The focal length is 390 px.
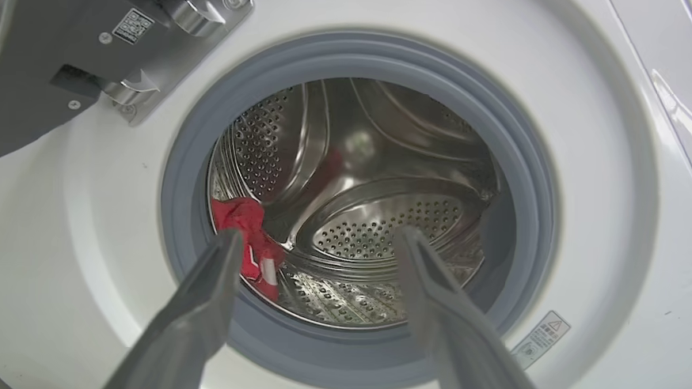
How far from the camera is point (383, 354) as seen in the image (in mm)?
405

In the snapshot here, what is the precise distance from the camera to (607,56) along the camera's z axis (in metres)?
0.268

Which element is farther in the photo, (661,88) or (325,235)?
(325,235)

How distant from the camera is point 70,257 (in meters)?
0.350

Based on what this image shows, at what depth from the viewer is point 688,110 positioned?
0.898 ft

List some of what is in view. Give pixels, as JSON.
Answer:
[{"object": "clothes", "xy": [245, 219]}]

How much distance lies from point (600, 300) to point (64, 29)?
0.436 metres

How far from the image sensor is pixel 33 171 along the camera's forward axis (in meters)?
0.324

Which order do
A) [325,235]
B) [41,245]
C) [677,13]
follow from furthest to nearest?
1. [325,235]
2. [41,245]
3. [677,13]

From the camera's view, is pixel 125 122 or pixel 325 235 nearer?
pixel 125 122

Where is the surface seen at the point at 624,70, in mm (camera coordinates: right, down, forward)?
(186, -83, 268)

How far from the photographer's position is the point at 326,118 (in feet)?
2.318

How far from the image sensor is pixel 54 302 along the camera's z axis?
37.0cm

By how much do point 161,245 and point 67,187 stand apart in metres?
0.095

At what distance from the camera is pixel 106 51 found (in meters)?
0.237

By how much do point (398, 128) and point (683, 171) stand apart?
440mm

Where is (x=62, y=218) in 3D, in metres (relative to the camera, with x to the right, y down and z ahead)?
(-0.259, 0.022, 0.337)

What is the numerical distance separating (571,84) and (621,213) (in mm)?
111
